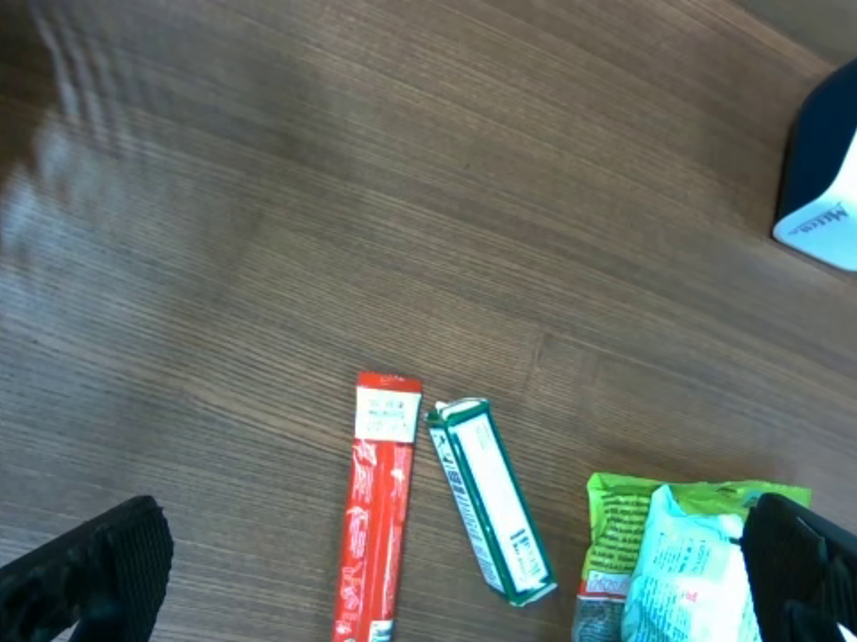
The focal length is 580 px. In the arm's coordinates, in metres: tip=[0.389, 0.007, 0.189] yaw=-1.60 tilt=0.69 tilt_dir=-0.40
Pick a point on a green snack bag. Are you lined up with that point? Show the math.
Green snack bag: at (620, 493)
Spot straight below the gripper: (339, 460)
Error right in the picture ≈ 0.146 m
Error up in the picture ≈ -0.017 m
Picture right, in the arm's axes = (cos(yaw), sin(yaw)) = (cos(-1.60), sin(-1.60)) = (-0.029, -1.000)
Picture up, in the arm's axes = (-sin(yaw), cos(yaw)) = (1.000, -0.029)
Move = error right * picture right + error up * picture up = 0.146 * (-0.029, -1.000) + (-0.017) * (1.000, -0.029) = (-0.021, -0.146) m
Goal = tip + move = (0.389, 0.007) + (-0.021, -0.146) = (0.368, -0.139) m
Length of the move = sqrt((-0.021)^2 + (-0.146)^2) = 0.148 m
Lined up (within 0.02 m)? 0.148 >= 0.02, so no
